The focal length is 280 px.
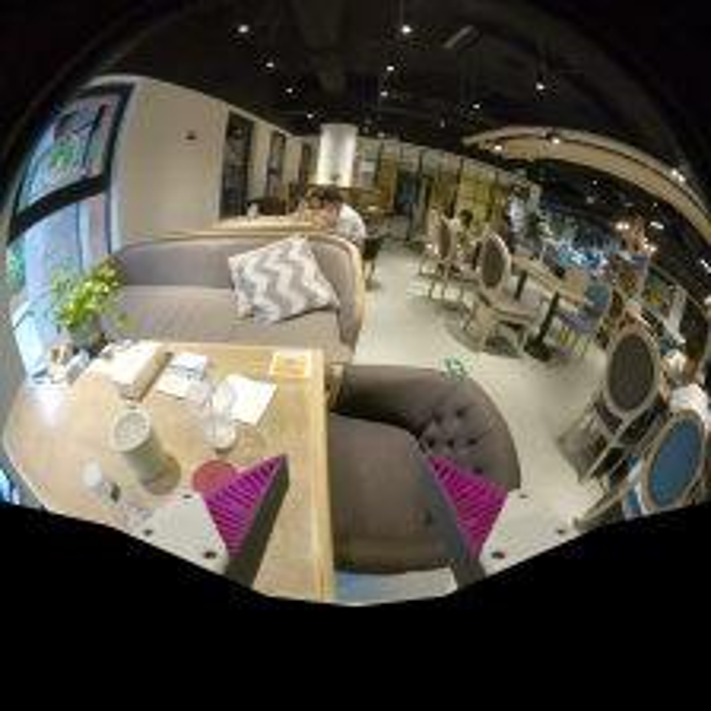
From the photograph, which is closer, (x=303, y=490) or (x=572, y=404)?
(x=303, y=490)

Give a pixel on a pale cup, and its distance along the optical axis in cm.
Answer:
(134, 449), 29.3 cm

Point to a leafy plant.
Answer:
[84,303]

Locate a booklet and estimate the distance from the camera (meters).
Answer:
(182,376), 0.562 meters

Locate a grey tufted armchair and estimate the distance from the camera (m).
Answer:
[407, 430], 0.870 m

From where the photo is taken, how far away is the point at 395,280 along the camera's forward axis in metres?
3.550

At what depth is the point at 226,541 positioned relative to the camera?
0.070 meters

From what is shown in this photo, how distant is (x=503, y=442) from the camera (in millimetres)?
572

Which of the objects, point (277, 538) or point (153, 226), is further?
point (153, 226)

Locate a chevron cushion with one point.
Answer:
(284, 277)

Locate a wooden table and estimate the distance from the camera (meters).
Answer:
(293, 525), 0.349 meters

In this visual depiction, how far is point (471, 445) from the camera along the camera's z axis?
0.638 meters

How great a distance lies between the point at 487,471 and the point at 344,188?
4958 millimetres

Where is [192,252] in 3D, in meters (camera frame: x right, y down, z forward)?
(-0.971, -0.606, 1.353)

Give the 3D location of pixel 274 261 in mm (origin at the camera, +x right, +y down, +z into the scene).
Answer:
(-404, -461, 1285)

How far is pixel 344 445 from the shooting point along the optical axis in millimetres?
785

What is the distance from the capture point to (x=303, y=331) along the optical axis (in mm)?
1171

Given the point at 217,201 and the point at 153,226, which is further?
the point at 217,201

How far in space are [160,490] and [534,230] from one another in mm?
6894

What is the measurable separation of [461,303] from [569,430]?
2.161 metres

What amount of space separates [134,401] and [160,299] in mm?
1051

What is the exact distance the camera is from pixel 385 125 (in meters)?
4.163

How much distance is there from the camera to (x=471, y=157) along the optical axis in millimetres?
4400
